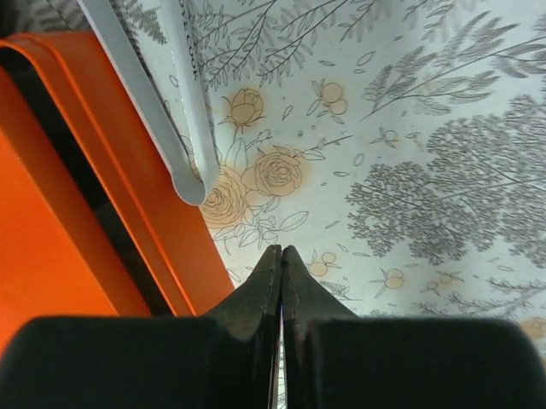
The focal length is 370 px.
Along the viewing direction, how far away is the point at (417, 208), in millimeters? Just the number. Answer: 201
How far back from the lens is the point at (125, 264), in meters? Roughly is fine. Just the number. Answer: 0.17
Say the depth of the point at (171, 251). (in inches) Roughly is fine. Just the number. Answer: 7
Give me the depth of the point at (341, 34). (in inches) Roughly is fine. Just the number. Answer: 7
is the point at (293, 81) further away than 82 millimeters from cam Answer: Yes.
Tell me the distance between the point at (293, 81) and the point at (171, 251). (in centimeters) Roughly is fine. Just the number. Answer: 10
